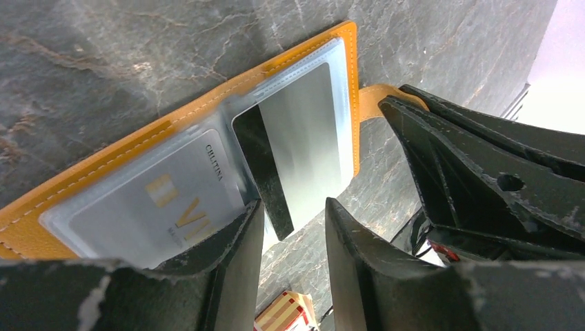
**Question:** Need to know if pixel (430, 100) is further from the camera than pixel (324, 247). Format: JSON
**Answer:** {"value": false}

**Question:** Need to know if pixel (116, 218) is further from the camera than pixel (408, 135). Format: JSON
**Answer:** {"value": false}

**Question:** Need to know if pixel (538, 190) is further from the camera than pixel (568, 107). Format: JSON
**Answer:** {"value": false}

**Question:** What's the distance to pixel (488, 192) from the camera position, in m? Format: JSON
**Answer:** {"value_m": 0.140}

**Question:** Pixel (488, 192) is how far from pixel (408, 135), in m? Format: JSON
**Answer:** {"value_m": 0.049}

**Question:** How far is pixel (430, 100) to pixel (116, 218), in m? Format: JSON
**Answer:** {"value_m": 0.150}

